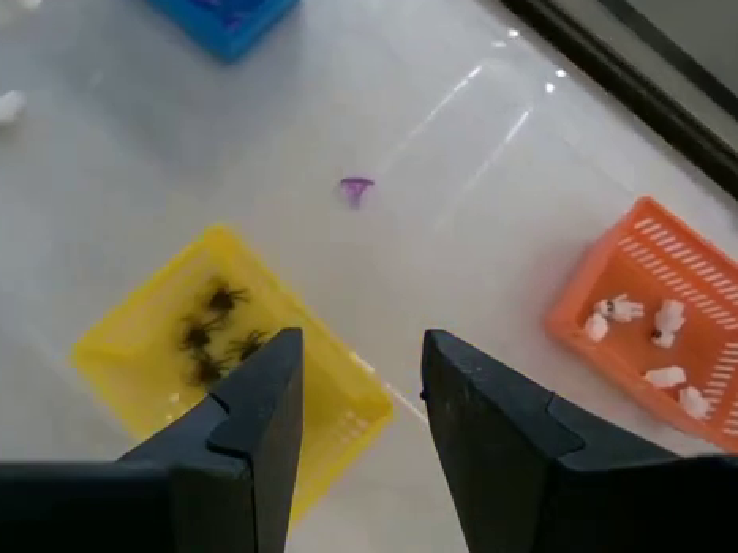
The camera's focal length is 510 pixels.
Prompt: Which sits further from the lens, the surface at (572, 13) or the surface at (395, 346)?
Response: surface at (572, 13)

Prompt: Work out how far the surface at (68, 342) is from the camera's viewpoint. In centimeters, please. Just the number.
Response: 31.5

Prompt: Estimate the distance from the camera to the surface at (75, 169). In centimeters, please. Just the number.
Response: 33.5

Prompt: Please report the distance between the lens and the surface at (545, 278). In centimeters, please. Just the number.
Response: 39.8

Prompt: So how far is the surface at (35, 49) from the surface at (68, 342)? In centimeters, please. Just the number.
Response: 21.1

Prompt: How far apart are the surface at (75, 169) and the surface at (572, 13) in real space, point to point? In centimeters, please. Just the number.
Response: 41.1

